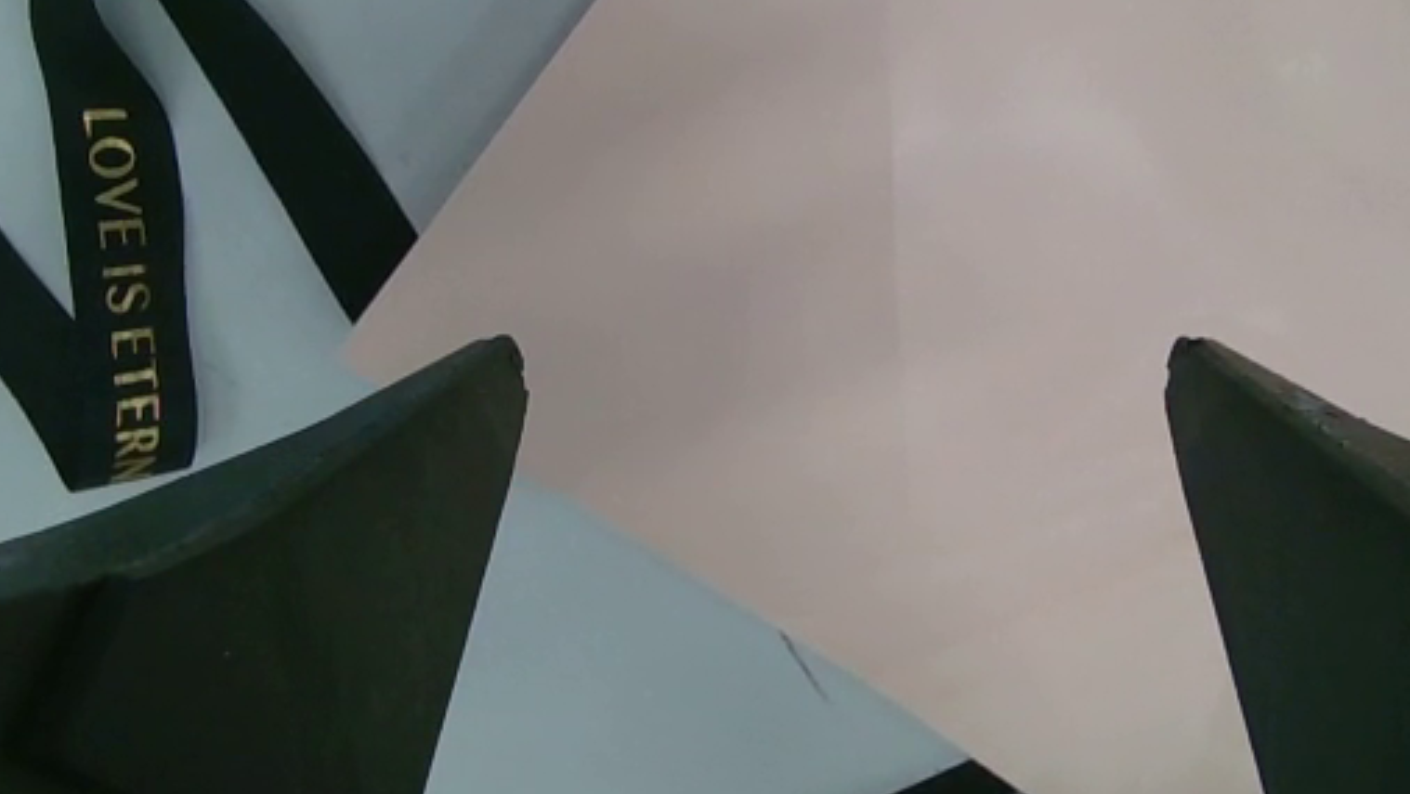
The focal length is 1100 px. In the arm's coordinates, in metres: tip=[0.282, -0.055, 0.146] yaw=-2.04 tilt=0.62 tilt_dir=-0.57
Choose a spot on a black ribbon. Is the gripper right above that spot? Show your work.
Black ribbon: at (101, 380)
Spot straight below the gripper: (816, 169)
Gap right in the picture ≈ -0.173 m
Gap up in the picture ≈ -0.045 m
Picture right, in the arm's axes = (cos(yaw), sin(yaw)) = (cos(-2.04), sin(-2.04)) = (-0.452, -0.892)
Picture up, in the arm's axes = (-sin(yaw), cos(yaw)) = (0.892, -0.452)
Move = gap right × picture right + gap up × picture up = -0.173 × (-0.452, -0.892) + (-0.045) × (0.892, -0.452) = (0.038, 0.175) m
New position = tip + move = (0.282, -0.055) + (0.038, 0.175) = (0.320, 0.120) m
Distance to move = √(0.038² + 0.175²) = 0.179 m
Lined up (within 0.02 m)? 0.179 ≥ 0.02, so no
